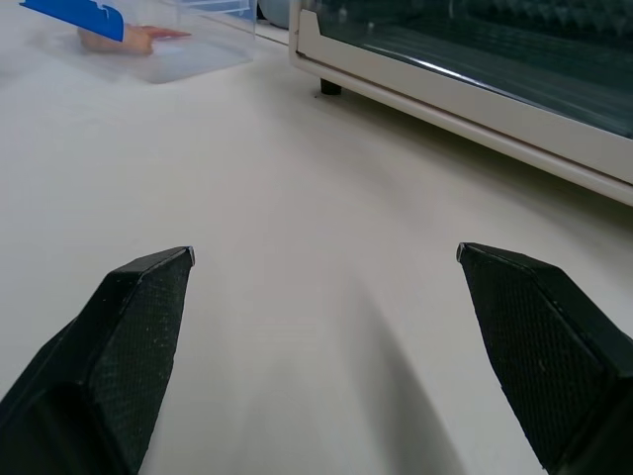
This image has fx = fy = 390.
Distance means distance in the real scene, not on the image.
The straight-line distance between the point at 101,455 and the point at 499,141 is 9 in.
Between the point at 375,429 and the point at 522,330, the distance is 2 in.
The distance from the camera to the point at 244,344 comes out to 5 in.
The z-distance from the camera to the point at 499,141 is 8 in.
